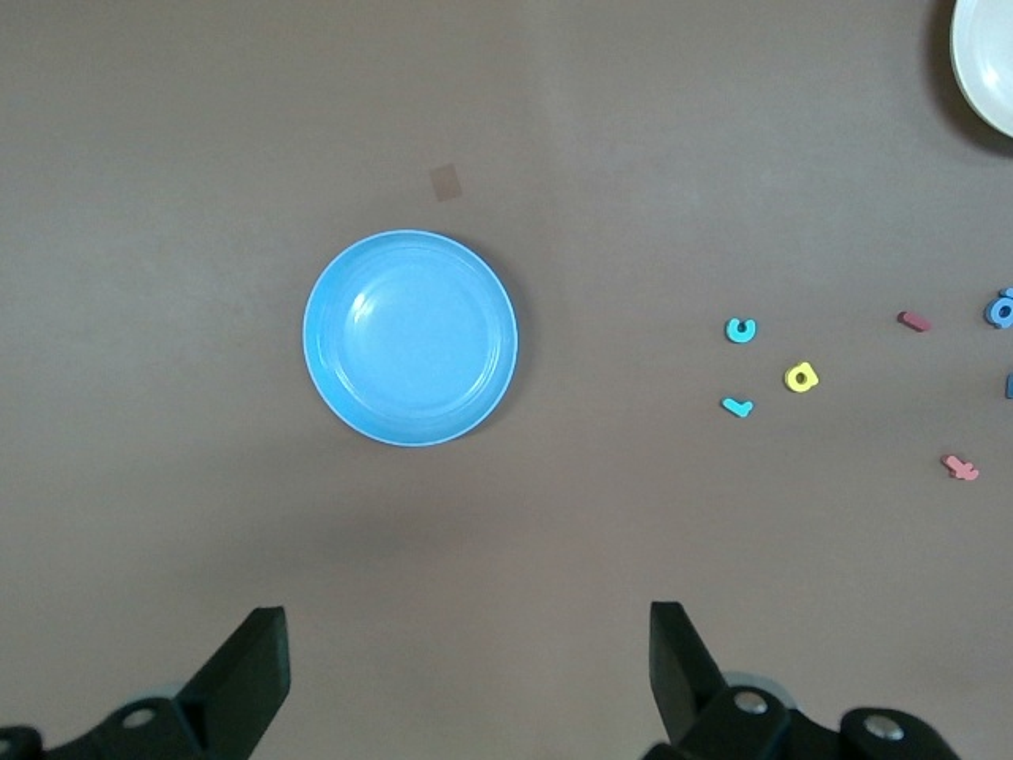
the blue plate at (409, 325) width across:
19.5 cm
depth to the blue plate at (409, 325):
57.7 cm
